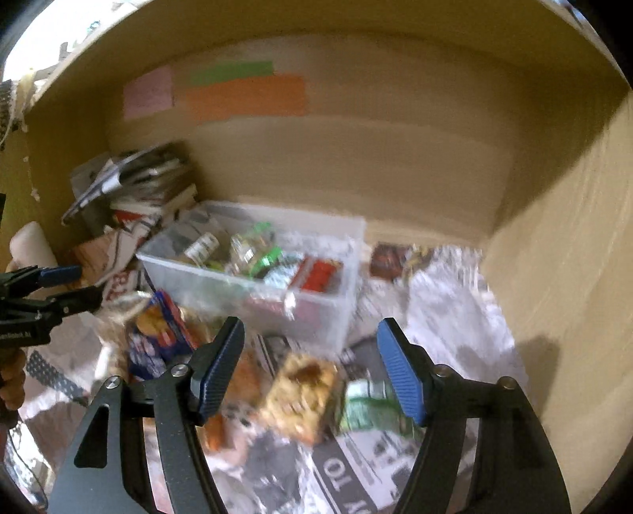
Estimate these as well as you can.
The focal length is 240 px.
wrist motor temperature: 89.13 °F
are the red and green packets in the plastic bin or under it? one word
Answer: In
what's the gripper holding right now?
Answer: nothing, jaws are open
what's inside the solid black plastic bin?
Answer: The bin is clear rather than black, and it has a few small packets in it.
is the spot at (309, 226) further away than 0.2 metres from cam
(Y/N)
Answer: Y
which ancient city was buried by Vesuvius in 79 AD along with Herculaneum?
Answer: Pompeii was buried in that eruption.
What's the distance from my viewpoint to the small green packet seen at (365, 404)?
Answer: It's 0.168 metres away.
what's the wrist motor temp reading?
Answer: 89.13 °F
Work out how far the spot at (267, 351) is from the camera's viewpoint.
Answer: It's roughly 0.236 metres from the lens.
